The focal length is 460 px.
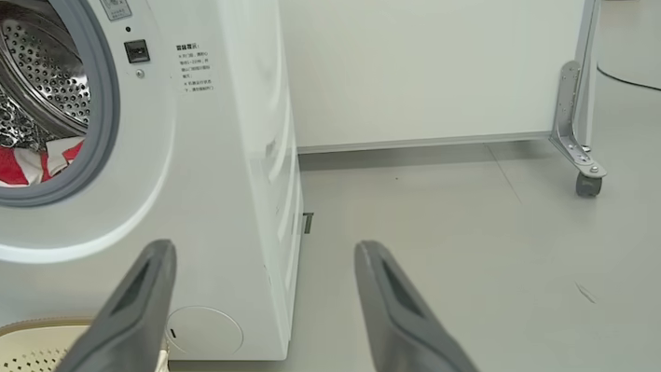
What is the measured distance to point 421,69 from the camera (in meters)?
1.09

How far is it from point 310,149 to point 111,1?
0.78m

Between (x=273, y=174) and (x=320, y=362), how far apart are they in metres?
0.30

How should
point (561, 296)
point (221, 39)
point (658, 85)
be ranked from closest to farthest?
1. point (221, 39)
2. point (561, 296)
3. point (658, 85)

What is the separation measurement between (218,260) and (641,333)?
628 millimetres

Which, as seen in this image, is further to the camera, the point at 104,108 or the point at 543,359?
the point at 543,359

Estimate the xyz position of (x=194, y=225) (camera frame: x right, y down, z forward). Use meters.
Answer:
(-0.162, 0.044, 0.532)

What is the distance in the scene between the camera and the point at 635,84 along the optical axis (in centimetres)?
164.5

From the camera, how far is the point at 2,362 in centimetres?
54.8

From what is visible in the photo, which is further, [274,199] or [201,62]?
[274,199]

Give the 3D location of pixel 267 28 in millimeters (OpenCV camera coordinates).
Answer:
(-92, -221, 673)

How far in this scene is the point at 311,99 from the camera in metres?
1.12

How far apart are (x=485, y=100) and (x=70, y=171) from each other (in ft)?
3.00

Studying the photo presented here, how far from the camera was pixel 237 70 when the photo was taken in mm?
464

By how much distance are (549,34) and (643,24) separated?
1.47 m

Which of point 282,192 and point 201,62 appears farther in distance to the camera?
point 282,192

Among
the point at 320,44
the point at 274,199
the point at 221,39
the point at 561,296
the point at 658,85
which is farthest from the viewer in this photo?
the point at 658,85

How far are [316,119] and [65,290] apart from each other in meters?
0.72

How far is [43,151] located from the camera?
580mm

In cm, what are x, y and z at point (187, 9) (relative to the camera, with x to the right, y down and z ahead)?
(-13.0, -16.0, 42.3)

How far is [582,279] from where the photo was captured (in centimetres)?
84.5

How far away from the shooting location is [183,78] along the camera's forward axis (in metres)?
0.45

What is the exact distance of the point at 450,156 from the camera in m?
1.30
